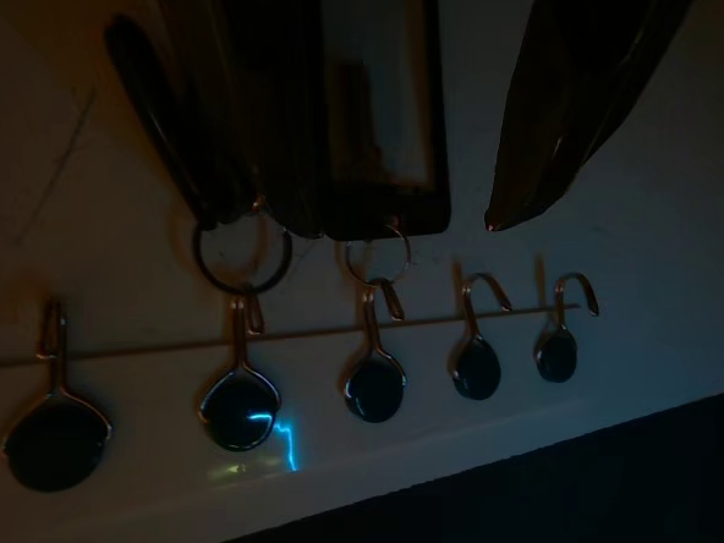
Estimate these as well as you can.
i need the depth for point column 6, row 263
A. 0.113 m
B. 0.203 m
A. 0.113 m
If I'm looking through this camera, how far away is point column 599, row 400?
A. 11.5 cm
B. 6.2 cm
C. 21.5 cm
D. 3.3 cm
C. 21.5 cm
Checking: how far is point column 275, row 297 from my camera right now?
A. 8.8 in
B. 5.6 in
B. 5.6 in
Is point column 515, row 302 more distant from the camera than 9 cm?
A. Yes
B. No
A. Yes
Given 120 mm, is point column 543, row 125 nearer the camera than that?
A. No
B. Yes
B. Yes
